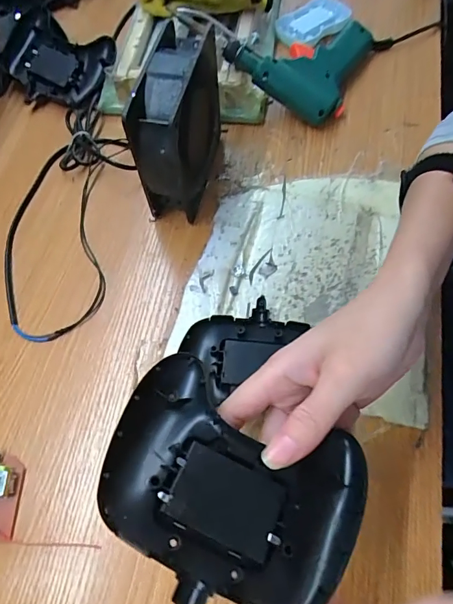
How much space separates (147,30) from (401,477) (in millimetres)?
513

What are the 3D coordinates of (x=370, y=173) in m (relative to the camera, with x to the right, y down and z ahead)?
(0.142, -0.126, 0.420)

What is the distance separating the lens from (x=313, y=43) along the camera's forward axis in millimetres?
499

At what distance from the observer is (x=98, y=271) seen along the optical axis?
380mm

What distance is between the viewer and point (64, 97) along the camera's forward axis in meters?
0.473

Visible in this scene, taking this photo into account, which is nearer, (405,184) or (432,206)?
(432,206)

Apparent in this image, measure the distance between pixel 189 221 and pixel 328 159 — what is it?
0.157 meters

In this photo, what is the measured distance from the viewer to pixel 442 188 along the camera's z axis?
30.0 cm

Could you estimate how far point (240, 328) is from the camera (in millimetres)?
335

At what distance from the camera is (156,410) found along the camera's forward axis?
21.6cm

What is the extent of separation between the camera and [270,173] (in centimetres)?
42.7

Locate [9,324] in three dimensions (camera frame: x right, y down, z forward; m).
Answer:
(-0.184, 0.019, 0.363)

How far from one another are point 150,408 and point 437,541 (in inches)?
8.36

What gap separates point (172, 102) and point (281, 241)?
0.485 ft

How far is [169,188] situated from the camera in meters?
0.369

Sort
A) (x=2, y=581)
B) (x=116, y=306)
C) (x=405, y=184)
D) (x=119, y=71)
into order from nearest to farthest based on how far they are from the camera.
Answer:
(x=2, y=581), (x=405, y=184), (x=116, y=306), (x=119, y=71)

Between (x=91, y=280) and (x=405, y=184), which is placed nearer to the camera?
(x=405, y=184)

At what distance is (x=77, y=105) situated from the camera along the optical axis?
0.475 meters

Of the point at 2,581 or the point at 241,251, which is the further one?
the point at 241,251

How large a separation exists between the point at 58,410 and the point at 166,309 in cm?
11.6

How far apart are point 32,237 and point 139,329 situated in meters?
0.148

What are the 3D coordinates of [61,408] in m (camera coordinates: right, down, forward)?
(-0.127, 0.082, 0.330)

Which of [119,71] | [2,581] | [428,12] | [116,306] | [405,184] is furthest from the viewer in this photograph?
[428,12]
